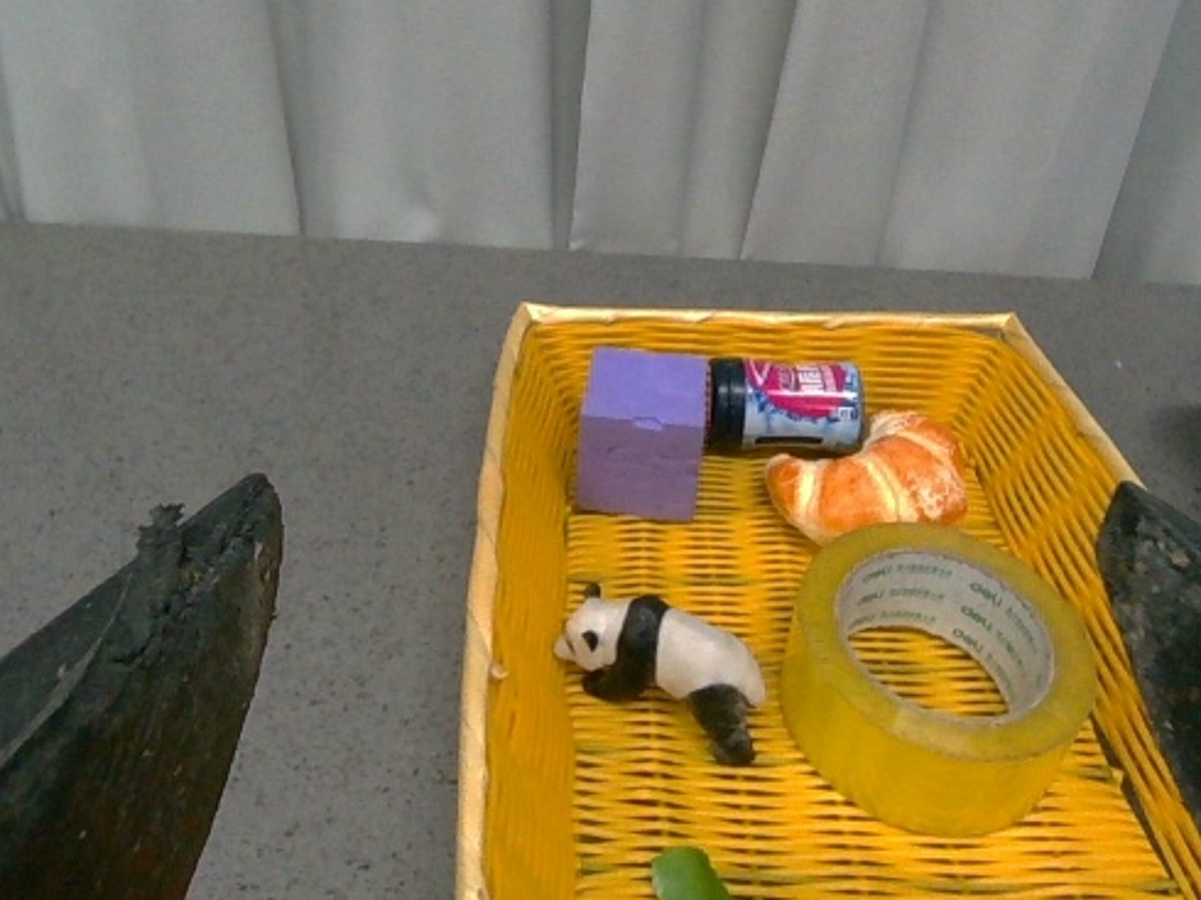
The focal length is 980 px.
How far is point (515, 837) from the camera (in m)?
0.30
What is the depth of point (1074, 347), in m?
0.65
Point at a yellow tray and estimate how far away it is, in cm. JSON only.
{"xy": [579, 785], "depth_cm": 36.3}
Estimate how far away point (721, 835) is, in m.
0.35
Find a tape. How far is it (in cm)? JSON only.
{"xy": [927, 771], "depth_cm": 33.7}
